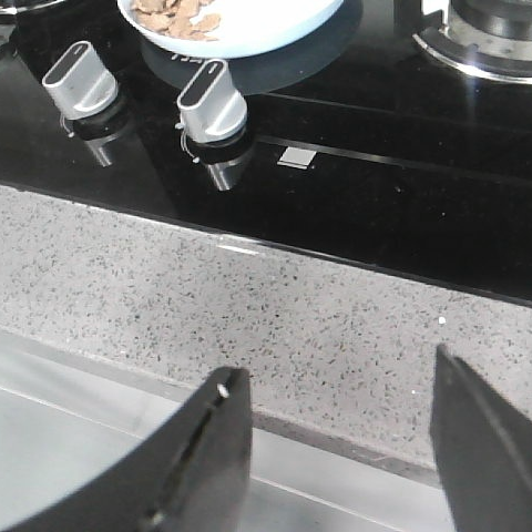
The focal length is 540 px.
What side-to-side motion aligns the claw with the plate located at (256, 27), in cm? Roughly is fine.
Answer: 6 centimetres to the left, approximately.
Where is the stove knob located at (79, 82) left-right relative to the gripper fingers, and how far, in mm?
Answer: Close to 163 millimetres to the left.
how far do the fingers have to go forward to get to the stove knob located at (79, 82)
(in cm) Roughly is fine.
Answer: That'd be 27 centimetres.
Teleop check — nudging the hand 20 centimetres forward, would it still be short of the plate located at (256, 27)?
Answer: Yes
